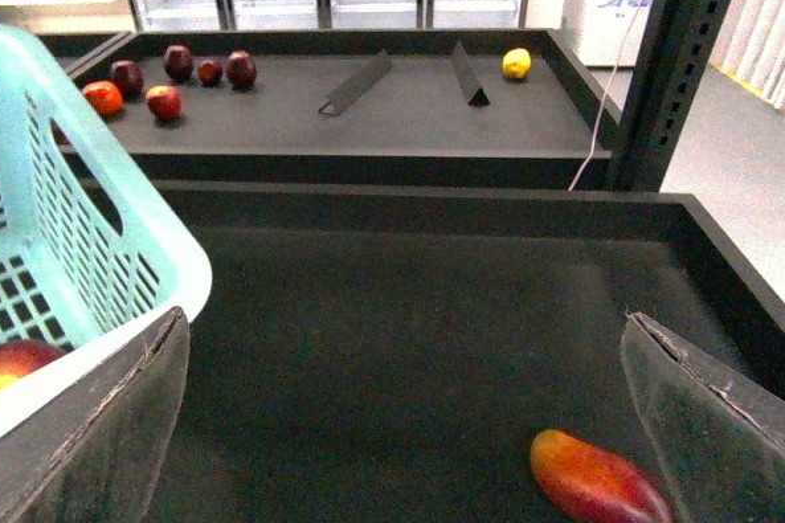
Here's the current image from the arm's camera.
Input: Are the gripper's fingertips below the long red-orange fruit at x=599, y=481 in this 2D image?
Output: No.
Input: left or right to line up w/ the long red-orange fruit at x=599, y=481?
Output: Right for the long red-orange fruit at x=599, y=481.
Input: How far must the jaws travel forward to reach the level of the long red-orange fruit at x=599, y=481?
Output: About 18.9 cm along the axis.
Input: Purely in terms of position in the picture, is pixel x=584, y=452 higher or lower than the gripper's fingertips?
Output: Pixel x=584, y=452 is lower in the picture.
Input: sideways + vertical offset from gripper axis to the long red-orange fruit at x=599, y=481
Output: Go 18.9 cm to the right and 34.2 cm down.
